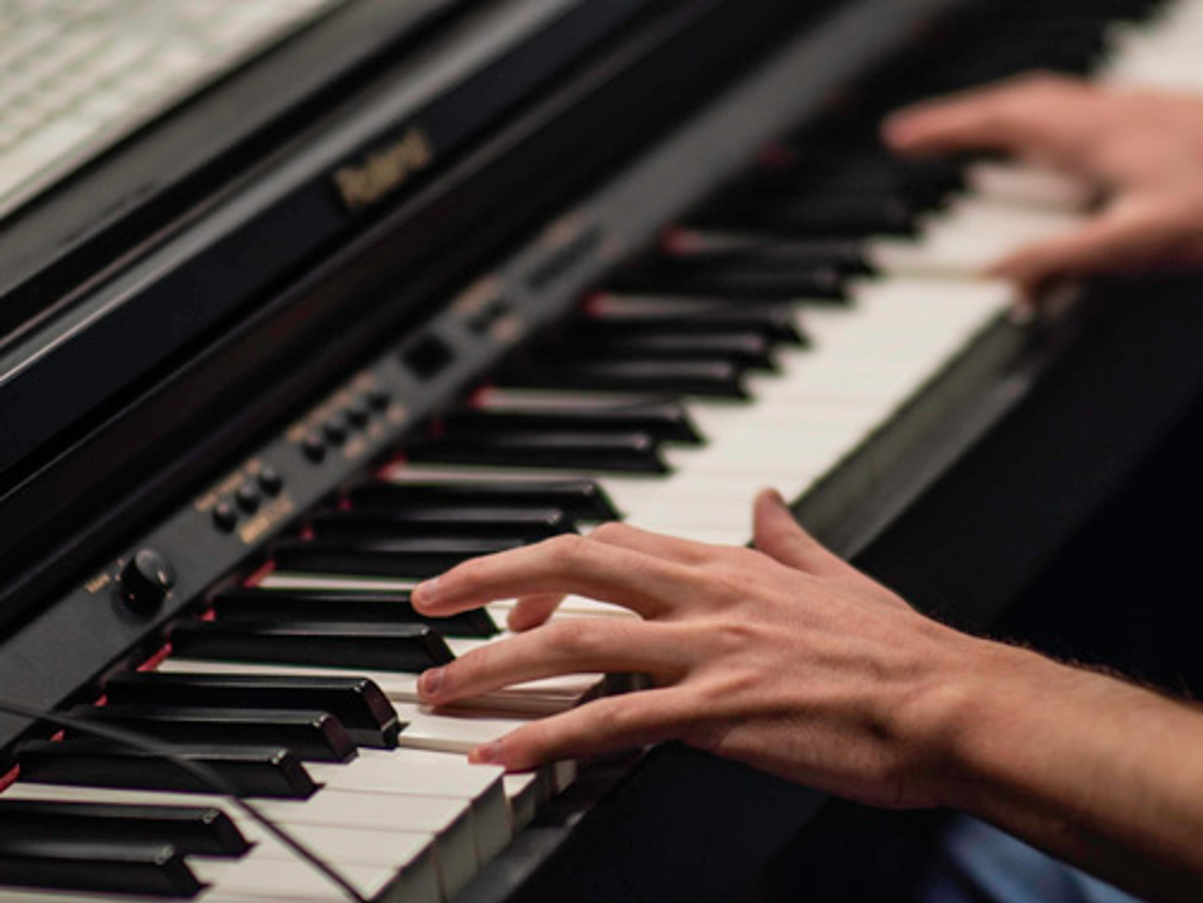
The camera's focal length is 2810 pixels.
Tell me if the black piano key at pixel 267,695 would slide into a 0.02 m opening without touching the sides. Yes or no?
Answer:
yes
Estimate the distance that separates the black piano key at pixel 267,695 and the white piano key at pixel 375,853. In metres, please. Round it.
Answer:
0.09 m
